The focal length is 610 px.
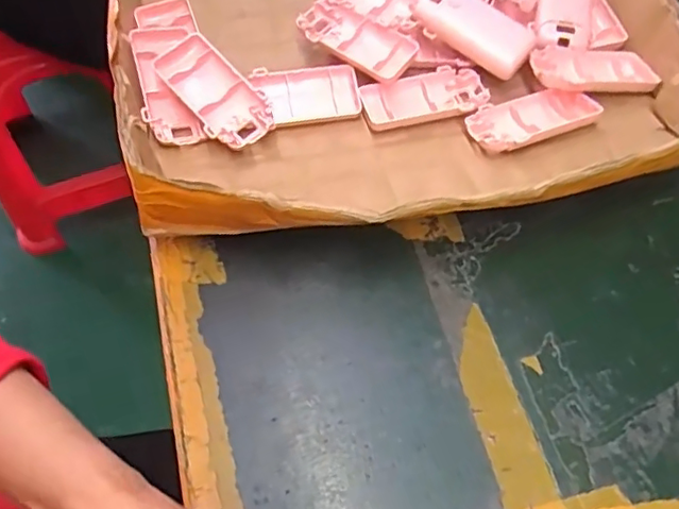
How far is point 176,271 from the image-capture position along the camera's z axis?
403 millimetres

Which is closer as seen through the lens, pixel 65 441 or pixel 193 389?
pixel 65 441

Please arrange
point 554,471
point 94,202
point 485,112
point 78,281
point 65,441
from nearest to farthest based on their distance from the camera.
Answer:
point 65,441 < point 554,471 < point 485,112 < point 94,202 < point 78,281

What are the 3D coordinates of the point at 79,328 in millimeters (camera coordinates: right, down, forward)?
(-563, 161, 1312)

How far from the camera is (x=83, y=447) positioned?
0.912ft

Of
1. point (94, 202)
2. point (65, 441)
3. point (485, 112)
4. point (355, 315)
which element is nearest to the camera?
point (65, 441)

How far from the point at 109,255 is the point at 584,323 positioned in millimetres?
1044

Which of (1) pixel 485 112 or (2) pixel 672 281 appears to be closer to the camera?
(2) pixel 672 281

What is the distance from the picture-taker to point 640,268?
0.413 m

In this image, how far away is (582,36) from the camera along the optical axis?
483mm

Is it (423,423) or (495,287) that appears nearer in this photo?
(423,423)

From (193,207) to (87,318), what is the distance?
105.8cm

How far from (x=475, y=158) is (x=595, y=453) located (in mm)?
214

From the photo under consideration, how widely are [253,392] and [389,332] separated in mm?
92

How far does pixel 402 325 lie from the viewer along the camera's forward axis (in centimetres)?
38.6

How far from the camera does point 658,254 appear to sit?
1.371ft

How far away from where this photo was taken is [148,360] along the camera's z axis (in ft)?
4.370

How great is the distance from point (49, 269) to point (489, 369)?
1129 millimetres

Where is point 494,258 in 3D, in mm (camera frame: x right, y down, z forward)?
(106, 3, 417)

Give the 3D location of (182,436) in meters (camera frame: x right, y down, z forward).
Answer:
(-0.092, 0.106, 0.353)

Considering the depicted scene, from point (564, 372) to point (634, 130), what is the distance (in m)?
0.202

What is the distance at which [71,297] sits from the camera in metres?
1.285

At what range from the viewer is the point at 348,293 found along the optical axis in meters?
0.398
